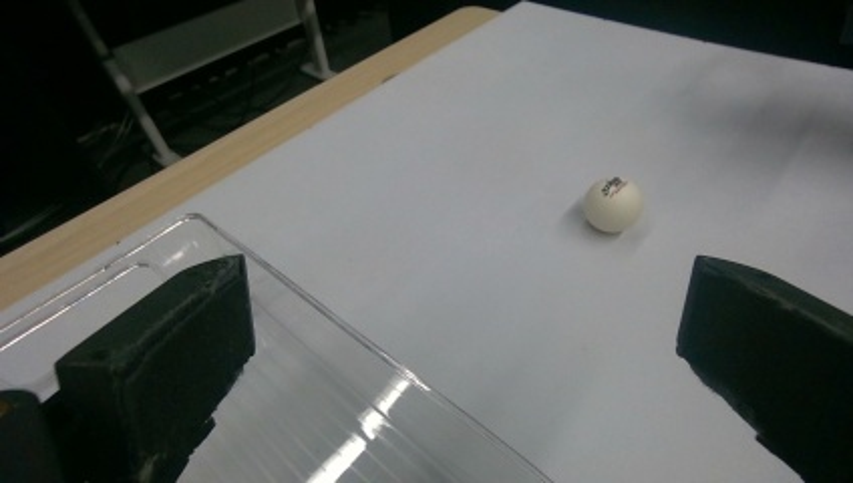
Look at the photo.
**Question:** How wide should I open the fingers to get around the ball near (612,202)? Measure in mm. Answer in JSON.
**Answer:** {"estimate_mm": 42}

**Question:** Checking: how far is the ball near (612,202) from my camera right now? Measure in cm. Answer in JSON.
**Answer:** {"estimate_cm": 30.1}

